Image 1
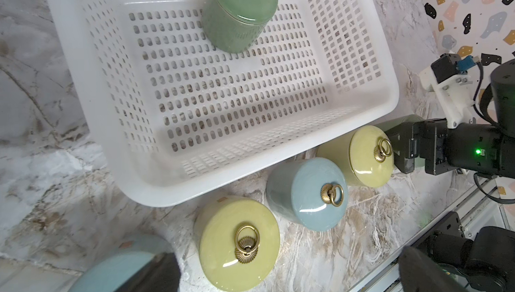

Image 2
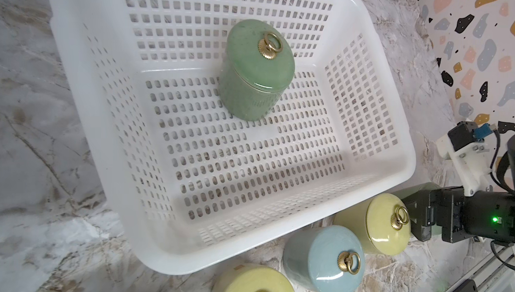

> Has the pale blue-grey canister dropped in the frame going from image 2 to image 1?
no
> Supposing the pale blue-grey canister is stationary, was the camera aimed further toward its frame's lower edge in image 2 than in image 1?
no
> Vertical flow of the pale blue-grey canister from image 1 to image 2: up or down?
down
